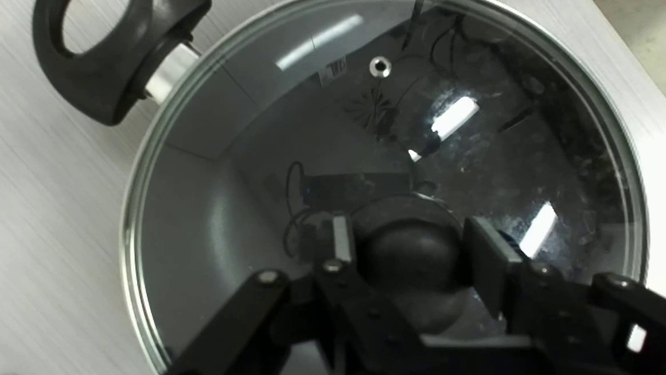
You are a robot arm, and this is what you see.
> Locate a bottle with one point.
bottle not visible
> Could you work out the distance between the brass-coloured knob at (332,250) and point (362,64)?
not in view
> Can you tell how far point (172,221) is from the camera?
0.215 m
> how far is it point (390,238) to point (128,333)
0.258 m
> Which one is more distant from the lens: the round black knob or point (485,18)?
point (485,18)
